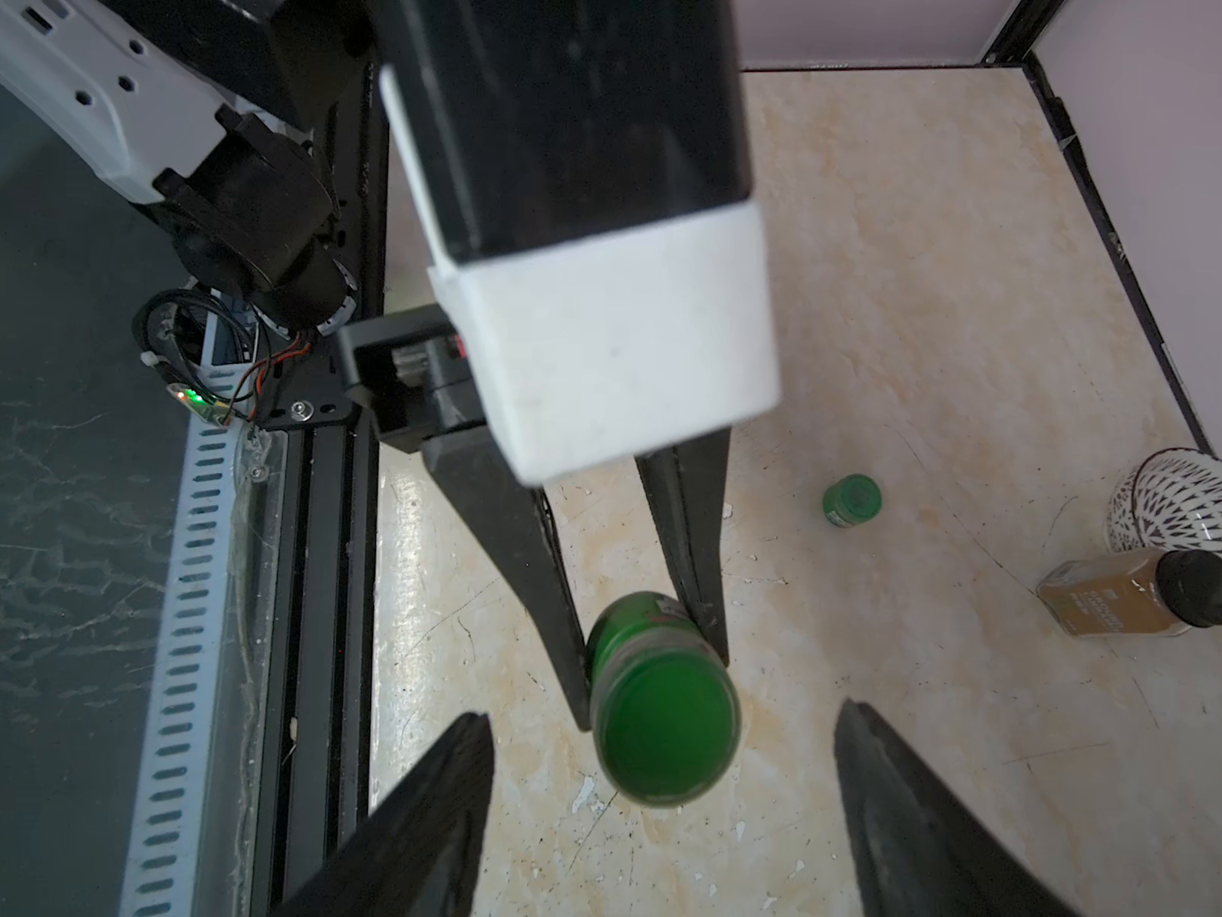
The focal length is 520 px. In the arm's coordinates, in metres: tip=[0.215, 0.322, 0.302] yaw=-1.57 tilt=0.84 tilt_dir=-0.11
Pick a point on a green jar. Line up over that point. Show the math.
Green jar: at (666, 704)
Spot straight below the gripper: (652, 724)
Gap right in the image ≈ 0.003 m
Gap up in the image ≈ 0.004 m
Image right, in the arm's axes = (cos(yaw), sin(yaw)) = (cos(-1.57), sin(-1.57)) = (0.001, -1.000)
Image up, in the arm's axes = (-sin(yaw), cos(yaw)) = (1.000, 0.001)
Move = gap right · image right + gap up · image up = 0.003 · (0.001, -1.000) + 0.004 · (1.000, 0.001) = (0.004, -0.003) m
Goal = tip + move = (0.215, 0.322) + (0.004, -0.003) = (0.219, 0.319) m
Distance to move = √(0.004² + (-0.003)²) = 0.005 m
Lined up before moving (within 0.02 m)? 0.005 < 0.02, so yes
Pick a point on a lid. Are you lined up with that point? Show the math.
Lid: at (1198, 583)
Spot straight below the gripper: (652, 724)
Gap right in the image ≈ 0.349 m
Gap up in the image ≈ 0.057 m
Image right, in the arm's axes = (cos(yaw), sin(yaw)) = (cos(-1.57), sin(-1.57)) = (0.001, -1.000)
Image up, in the arm's axes = (-sin(yaw), cos(yaw)) = (1.000, 0.001)
Move = gap right · image right + gap up · image up = 0.349 · (0.001, -1.000) + 0.057 · (1.000, 0.001) = (0.057, -0.349) m
Goal = tip + move = (0.215, 0.322) + (0.057, -0.349) = (0.272, -0.027) m
Distance to move = √(0.057² + (-0.349)²) = 0.354 m
Lined up (within 0.02 m)? 0.354 ≥ 0.02, so no
